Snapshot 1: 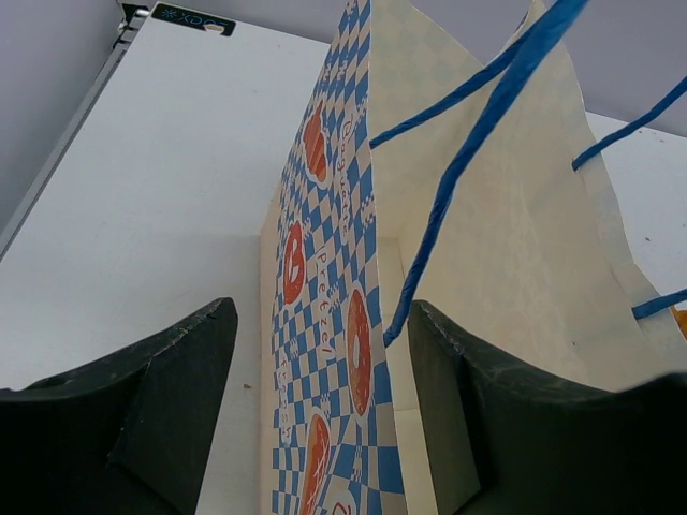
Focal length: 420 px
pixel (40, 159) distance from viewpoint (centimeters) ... 48.1
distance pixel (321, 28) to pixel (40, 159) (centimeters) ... 40.3
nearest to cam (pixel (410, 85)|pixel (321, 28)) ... pixel (410, 85)
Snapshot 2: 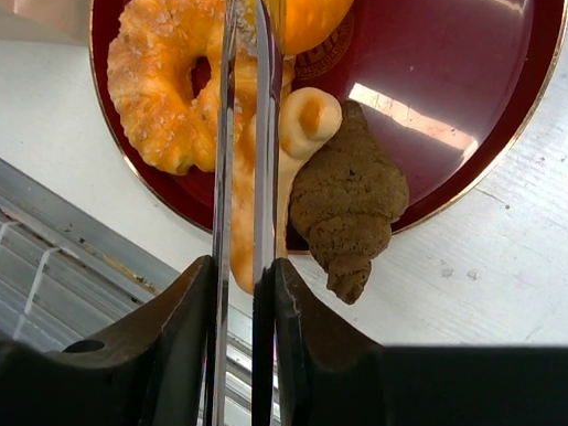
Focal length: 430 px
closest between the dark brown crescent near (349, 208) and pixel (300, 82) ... dark brown crescent near (349, 208)
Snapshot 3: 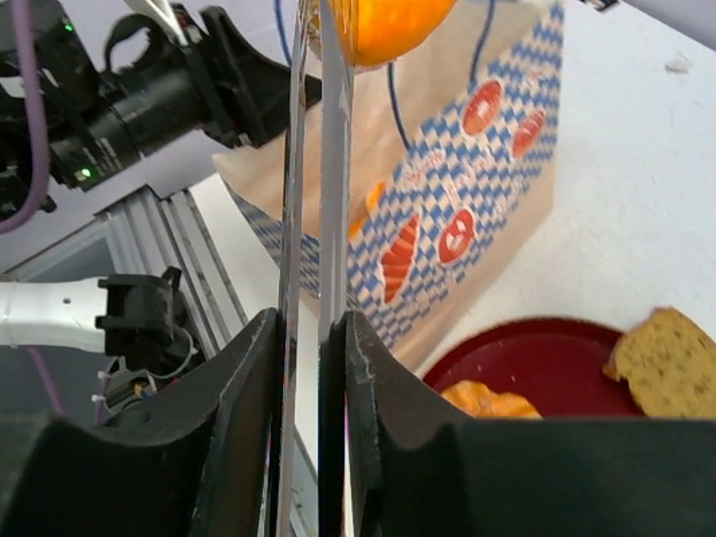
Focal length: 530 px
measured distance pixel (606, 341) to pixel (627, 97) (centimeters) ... 35.0
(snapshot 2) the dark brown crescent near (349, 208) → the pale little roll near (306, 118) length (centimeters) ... 5.4
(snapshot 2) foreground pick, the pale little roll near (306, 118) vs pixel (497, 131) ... pale little roll near (306, 118)
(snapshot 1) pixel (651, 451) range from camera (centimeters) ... 3.9
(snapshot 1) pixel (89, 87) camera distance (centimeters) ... 55.5
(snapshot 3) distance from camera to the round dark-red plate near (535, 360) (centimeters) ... 54.3
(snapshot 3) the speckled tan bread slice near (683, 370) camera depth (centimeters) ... 46.1
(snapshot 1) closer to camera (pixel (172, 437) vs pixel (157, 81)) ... pixel (172, 437)
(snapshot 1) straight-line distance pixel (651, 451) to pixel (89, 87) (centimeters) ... 67.5
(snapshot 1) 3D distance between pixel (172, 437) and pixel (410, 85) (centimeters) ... 22.3
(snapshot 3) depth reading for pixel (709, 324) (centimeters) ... 52.6
